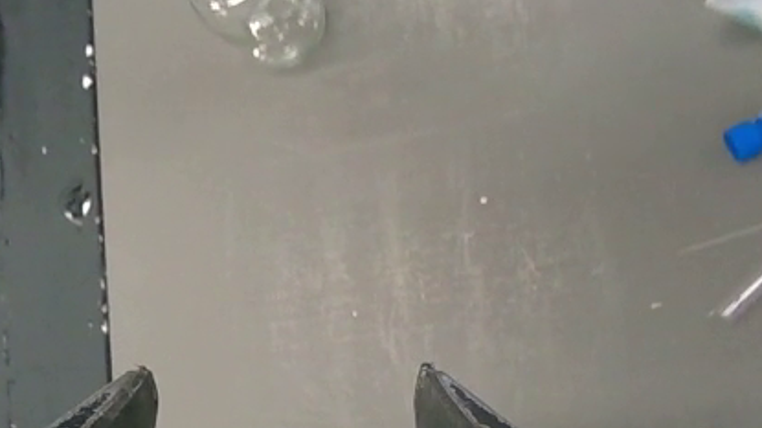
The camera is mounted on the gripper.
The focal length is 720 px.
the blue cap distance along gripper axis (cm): 12.7
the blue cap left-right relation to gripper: right
